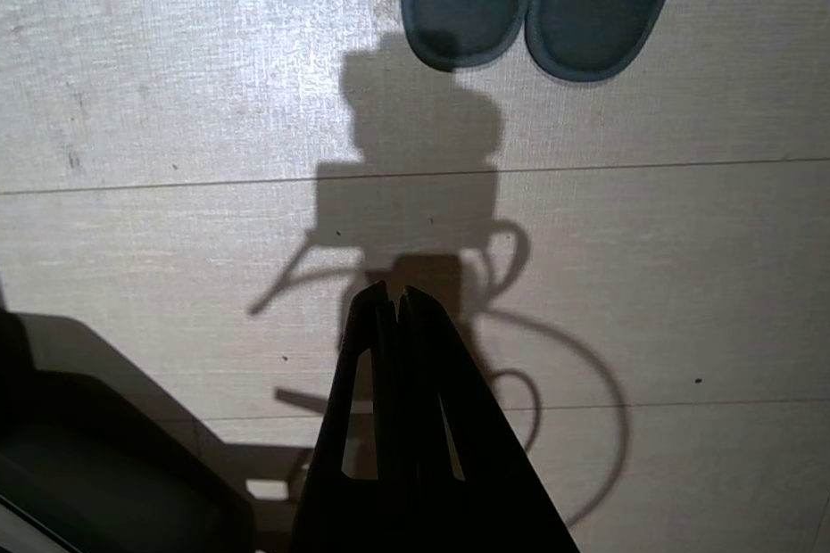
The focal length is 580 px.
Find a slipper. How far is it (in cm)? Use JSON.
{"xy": [587, 34], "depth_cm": 36.2}
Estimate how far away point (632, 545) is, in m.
0.54
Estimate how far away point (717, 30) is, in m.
0.37
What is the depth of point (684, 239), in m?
0.43
